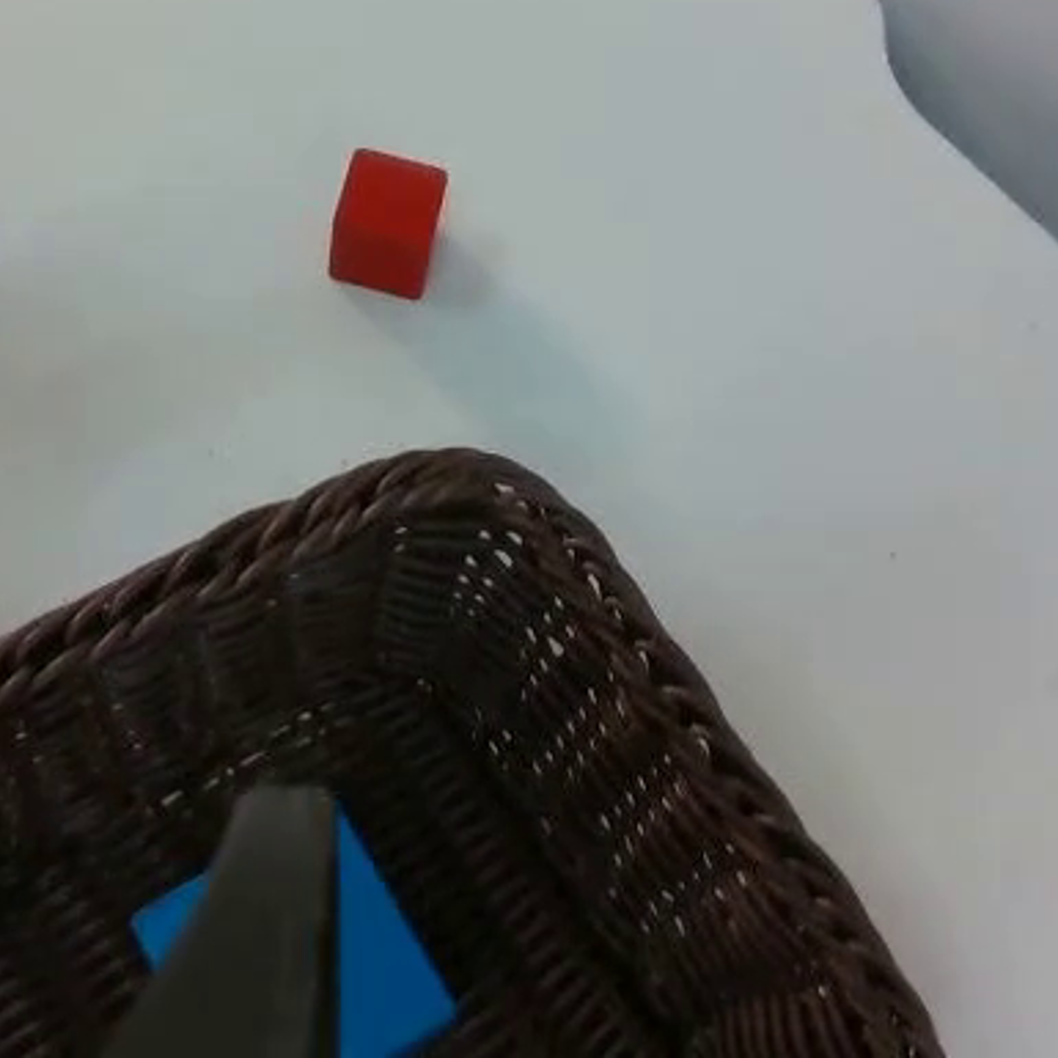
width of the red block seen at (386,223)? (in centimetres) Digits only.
2.9
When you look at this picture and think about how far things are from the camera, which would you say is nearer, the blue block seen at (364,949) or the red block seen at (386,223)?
blue block
